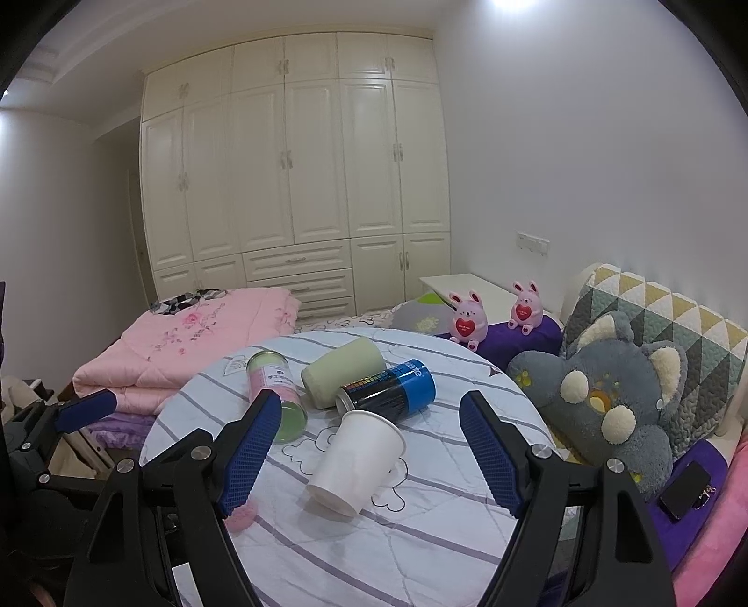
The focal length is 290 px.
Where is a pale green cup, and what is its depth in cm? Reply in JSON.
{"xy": [344, 371], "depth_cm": 36.4}
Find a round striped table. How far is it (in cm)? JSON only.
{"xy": [421, 551], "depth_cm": 17.9}
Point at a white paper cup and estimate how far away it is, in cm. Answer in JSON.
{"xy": [358, 455], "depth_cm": 22.8}
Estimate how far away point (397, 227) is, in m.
2.035
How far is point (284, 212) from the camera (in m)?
1.842
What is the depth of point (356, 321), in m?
1.707
